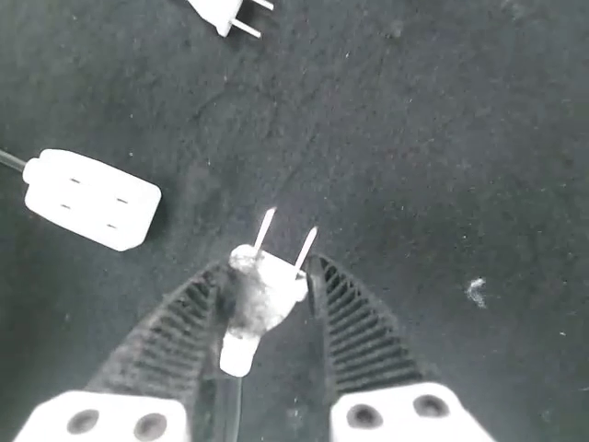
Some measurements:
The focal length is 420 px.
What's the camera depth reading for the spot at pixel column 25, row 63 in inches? Approximately 7.2 inches.
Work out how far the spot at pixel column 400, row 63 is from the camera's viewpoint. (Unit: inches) Approximately 7.3 inches.
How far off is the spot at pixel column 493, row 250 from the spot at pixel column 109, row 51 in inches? Approximately 7.7 inches.
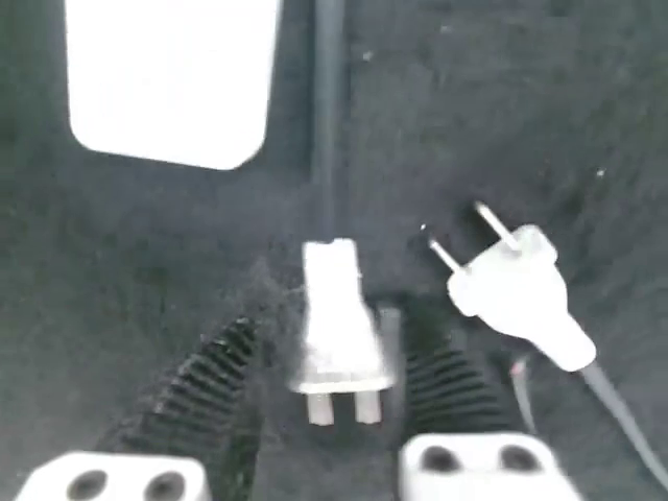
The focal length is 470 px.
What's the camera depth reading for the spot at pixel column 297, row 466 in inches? Approximately 5.6 inches.
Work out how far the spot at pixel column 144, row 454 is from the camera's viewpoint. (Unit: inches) Approximately 3.2 inches.
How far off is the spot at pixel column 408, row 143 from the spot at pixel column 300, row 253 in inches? Approximately 1.4 inches.
